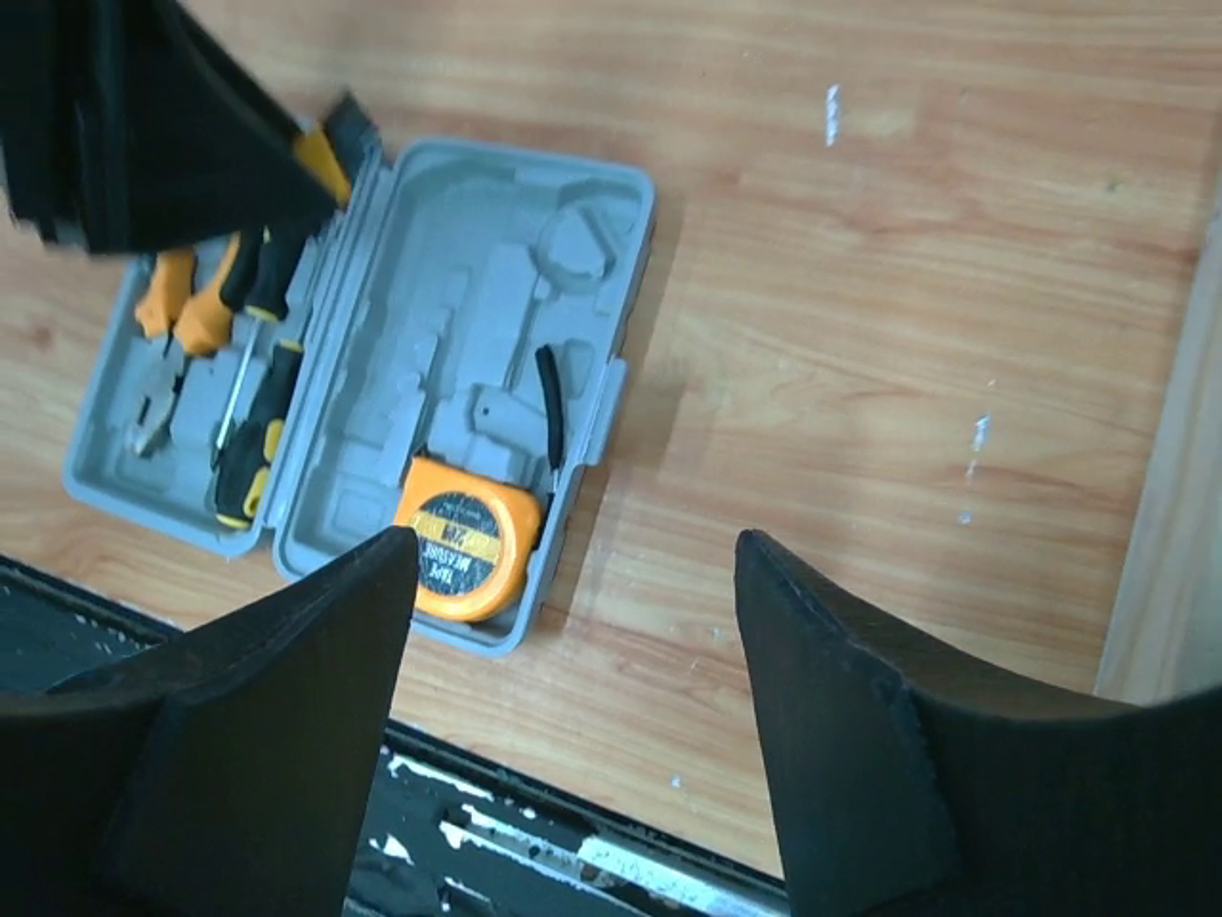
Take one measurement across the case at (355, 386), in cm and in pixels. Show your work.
Real size ≈ 20.1 cm
Opposite edges: (288, 577), (444, 138)
Size in the image = √((444 - 288)² + (577 - 138)²) = 466 px
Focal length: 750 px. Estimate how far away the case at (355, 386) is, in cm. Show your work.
Depth = focal length · real size / size in the image = 750 · 20.1 / 466 = 32.3 cm
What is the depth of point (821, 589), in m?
0.111
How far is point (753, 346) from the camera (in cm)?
29.9
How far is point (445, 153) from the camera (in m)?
0.327
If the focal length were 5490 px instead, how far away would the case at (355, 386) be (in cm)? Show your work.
Depth = focal length · real size / size in the image = 5490 · 20.1 / 466 = 236.8 cm
